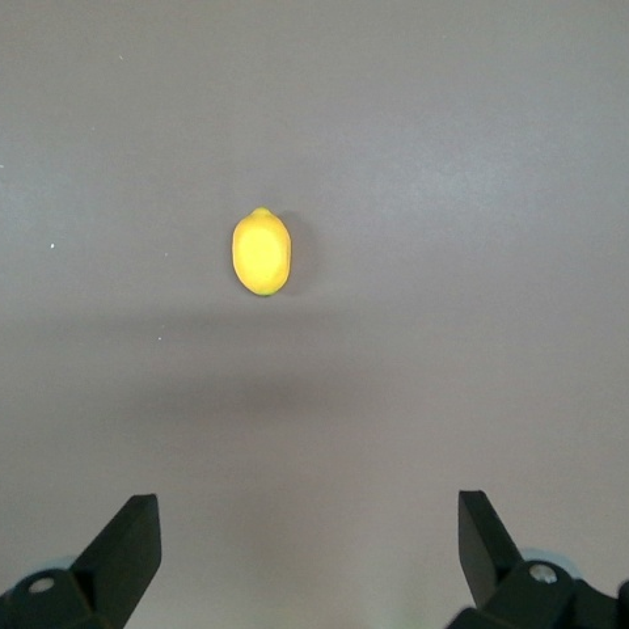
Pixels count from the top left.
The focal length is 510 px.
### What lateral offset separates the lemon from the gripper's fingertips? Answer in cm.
Left 6.7 centimetres

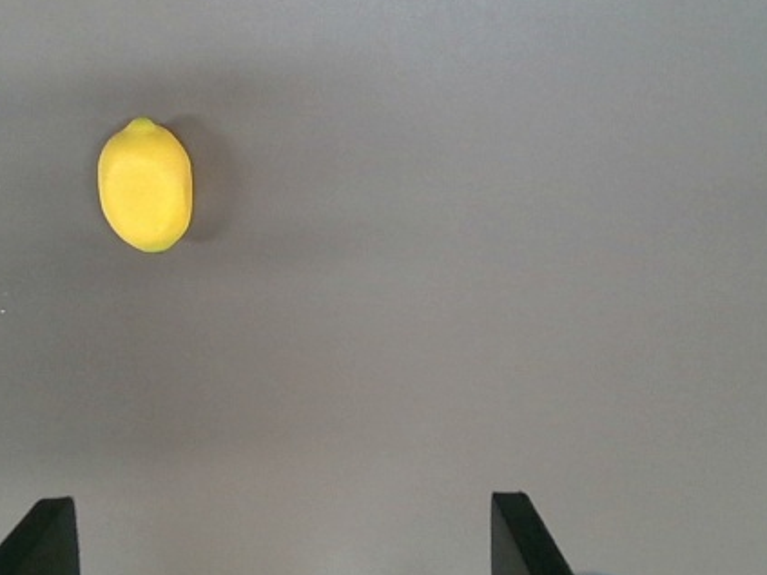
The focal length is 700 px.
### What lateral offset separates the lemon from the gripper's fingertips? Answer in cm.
Left 10.8 centimetres

